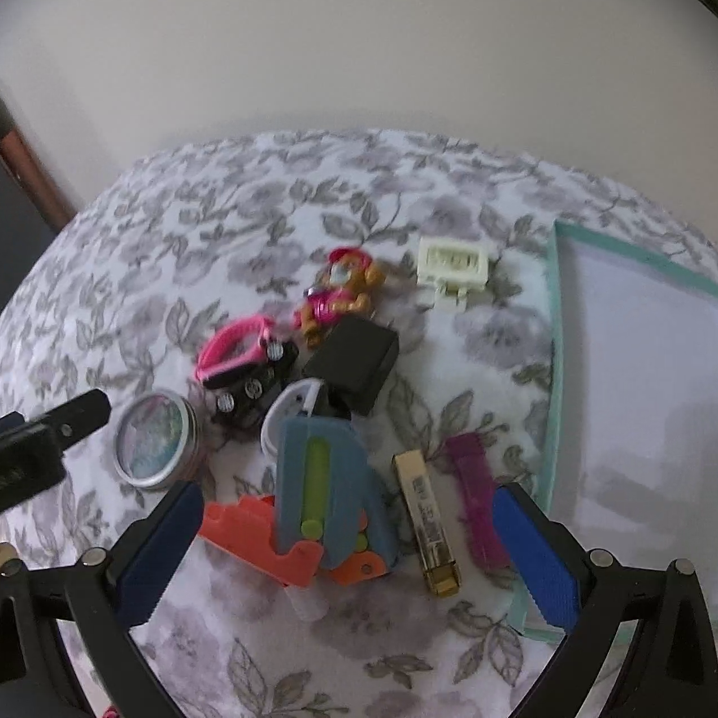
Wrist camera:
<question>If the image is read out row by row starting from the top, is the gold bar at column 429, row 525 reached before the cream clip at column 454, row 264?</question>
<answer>no</answer>
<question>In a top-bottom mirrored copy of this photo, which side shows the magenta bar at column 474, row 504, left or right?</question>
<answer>right</answer>
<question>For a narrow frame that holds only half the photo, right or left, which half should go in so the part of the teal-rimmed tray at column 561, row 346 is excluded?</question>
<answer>left</answer>
